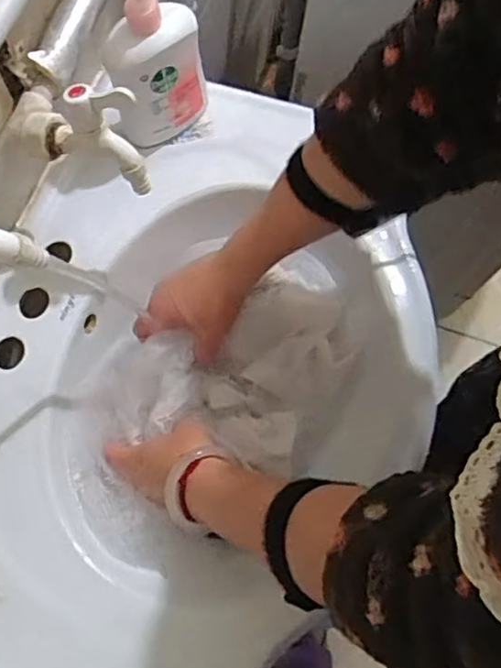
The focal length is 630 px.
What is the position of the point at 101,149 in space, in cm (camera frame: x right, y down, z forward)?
(-12.4, -15.0, 49.4)

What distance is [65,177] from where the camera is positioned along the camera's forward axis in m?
0.634

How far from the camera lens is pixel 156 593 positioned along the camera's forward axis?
537 millimetres

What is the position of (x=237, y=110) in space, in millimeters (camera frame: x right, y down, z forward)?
(-17, -240, 662)

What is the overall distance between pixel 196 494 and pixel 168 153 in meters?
0.354

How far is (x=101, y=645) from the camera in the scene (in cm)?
50.9

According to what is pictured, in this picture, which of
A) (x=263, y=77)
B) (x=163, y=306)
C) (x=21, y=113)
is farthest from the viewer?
(x=263, y=77)

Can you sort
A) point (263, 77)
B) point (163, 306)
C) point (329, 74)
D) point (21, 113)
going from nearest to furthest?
point (21, 113), point (163, 306), point (329, 74), point (263, 77)

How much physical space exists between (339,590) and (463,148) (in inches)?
10.71

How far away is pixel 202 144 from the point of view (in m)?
0.659

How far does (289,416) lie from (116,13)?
0.420 metres

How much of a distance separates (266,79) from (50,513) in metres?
1.506

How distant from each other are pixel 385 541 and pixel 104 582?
0.929ft

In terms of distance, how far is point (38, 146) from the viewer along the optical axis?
0.509m

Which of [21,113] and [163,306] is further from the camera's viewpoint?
[163,306]

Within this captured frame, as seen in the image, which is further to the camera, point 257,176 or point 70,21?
point 257,176

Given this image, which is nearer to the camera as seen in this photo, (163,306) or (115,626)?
(115,626)

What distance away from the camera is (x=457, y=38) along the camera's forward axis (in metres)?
0.351

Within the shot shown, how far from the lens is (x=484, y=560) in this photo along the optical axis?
0.249 metres

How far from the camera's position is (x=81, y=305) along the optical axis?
59.6 centimetres

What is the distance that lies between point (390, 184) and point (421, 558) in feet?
0.834

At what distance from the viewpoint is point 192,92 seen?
2.029 ft

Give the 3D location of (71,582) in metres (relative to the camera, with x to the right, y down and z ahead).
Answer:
(-0.153, 0.206, 0.528)
